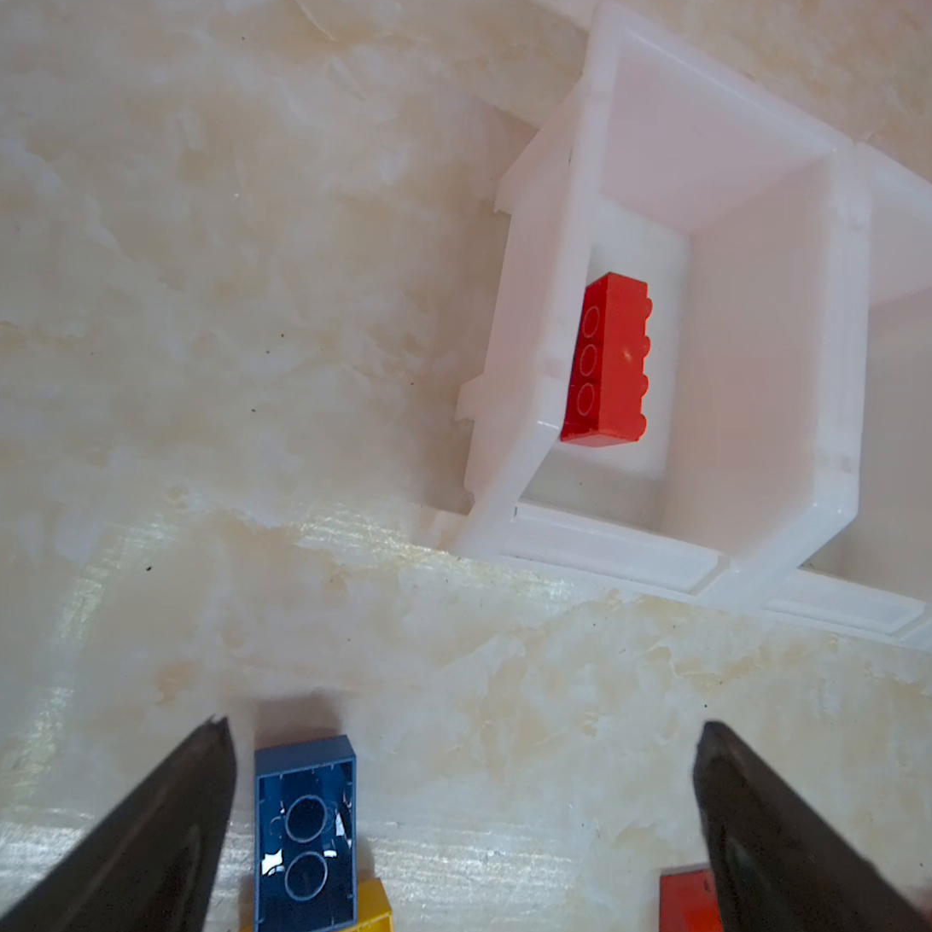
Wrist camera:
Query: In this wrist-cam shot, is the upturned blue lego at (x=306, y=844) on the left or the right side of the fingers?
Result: left
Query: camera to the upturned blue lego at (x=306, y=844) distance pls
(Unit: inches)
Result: 7.3 inches
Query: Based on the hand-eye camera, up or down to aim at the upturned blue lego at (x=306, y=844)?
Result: down
